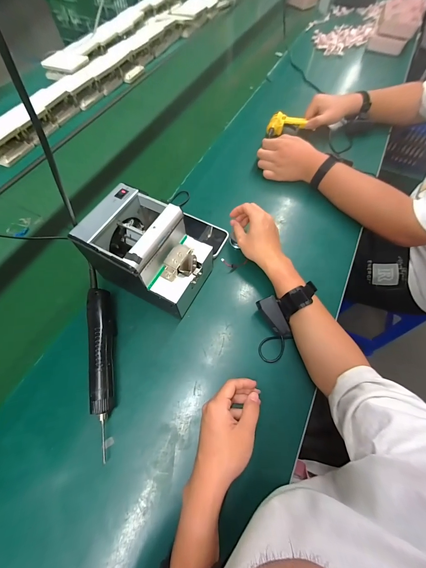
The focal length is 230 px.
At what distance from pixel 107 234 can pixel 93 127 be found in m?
0.655

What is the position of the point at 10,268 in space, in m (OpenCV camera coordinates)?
(-0.443, -0.033, 0.511)

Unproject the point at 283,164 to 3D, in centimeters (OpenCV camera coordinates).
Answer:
(17.1, -29.1, 56.9)

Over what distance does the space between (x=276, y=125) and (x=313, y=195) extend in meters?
0.224

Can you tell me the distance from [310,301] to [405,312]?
51.7 centimetres

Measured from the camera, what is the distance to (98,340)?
15.03 inches

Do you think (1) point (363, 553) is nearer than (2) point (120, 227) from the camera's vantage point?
Yes

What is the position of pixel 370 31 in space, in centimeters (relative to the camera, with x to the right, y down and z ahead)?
(65.6, -105.1, 97.5)

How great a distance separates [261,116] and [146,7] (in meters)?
0.876

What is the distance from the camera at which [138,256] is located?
0.326 metres

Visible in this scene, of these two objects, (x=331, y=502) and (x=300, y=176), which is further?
(x=300, y=176)

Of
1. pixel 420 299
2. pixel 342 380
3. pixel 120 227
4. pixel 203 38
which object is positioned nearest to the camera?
pixel 342 380

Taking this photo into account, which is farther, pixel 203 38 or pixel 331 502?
pixel 203 38

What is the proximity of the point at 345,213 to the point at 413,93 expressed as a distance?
0.482 m

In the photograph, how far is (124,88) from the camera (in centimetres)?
81.5

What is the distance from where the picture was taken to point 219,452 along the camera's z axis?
0.925 ft

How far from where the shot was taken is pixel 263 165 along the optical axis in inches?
23.32

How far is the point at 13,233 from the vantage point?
0.539 metres

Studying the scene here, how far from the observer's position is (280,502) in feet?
0.817

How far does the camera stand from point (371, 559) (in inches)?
7.02

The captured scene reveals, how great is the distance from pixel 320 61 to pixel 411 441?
1.242 meters

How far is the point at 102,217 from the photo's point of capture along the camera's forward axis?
14.18 inches

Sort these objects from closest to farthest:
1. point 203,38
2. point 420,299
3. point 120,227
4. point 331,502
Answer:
point 331,502 < point 120,227 < point 420,299 < point 203,38
